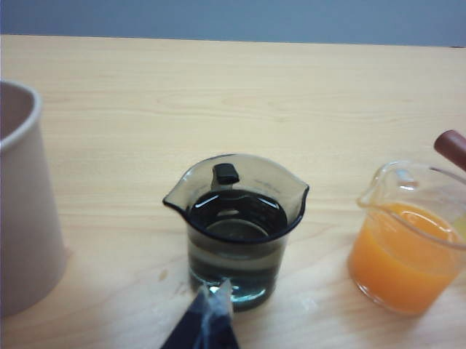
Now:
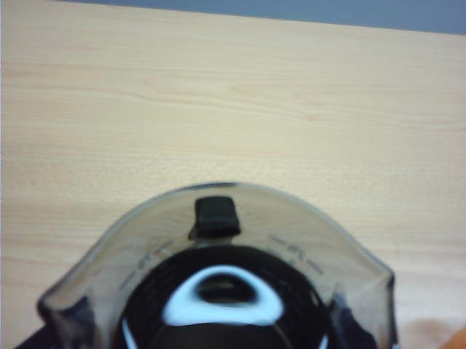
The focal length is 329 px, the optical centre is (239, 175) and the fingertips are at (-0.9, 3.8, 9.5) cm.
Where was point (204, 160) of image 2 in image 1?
[209, 153]
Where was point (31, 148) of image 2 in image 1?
[91, 152]
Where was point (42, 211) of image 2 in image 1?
[111, 189]
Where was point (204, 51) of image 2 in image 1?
[198, 73]
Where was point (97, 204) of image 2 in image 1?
[145, 183]
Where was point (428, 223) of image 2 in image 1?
[356, 183]
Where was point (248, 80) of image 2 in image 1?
[234, 94]
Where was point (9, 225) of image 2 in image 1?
[92, 198]
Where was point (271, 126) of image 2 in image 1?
[253, 127]
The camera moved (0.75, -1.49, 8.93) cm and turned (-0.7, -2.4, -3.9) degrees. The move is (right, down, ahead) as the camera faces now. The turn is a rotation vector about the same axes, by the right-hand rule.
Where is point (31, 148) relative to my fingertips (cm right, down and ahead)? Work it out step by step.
Match in image 1: (91, 152)
Lens distortion: small
Without the rotation = (91, 152) rotated by (0.7, 2.4, 3.9) degrees = (109, 139)
Parallax in x = 109 − 31 = 78 px
Pixels from centre = 109 − 239 = -130 px
Depth = (focal length × move right − pixels from centre × move ahead) / parallax = (329 × 0.75 − (-130) × 8.93) / 78 = (246.75 − (-1160.9)) / 78 = 1407.65 / 78 = 18.0 cm
Right of the camera = (x − centre x) × depth / focal length = (31 − 239) × 18.0 / 329 = -11.4 cm
Down from the camera = (y − centre y) × depth / focal length = (148 − 175) × 18.0 / 329 = -1.5 cm
From the fingertips = (right, down, depth) − fingertips = (-11.4, -1.5, 18.0) − (-0.9, 3.8, 9.5) = (-10.5, -5.3, 8.5) cm
Between the fingers? no
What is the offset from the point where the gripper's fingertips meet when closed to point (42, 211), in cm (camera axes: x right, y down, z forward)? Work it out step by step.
Match in image 1: (111, 189)
Lens distortion: small
Without the rotation = (111, 189) rotated by (0.7, 2.4, 3.9) degrees = (126, 177)
Parallax in x = 126 − 42 = 84 px
Pixels from centre = 126 − 239 = -113 px
Depth = (focal length × move right − pixels from centre × move ahead) / parallax = (329 × 0.75 − (-113) × 8.93) / 84 = (246.75 − (-1009.09)) / 84 = 1255.84 / 84 = 15.0 cm
Right of the camera = (x − centre x) × depth / focal length = (42 − 239) × 15.0 / 329 = -9.0 cm
Down from the camera = (y − centre y) × depth / focal length = (211 − 175) × 15.0 / 329 = 1.6 cm
From the fingertips = (right, down, depth) − fingertips = (-9.0, 1.6, 15.0) − (-0.9, 3.8, 9.5) = (-8.1, -2.2, 5.5) cm
Between the fingers? no
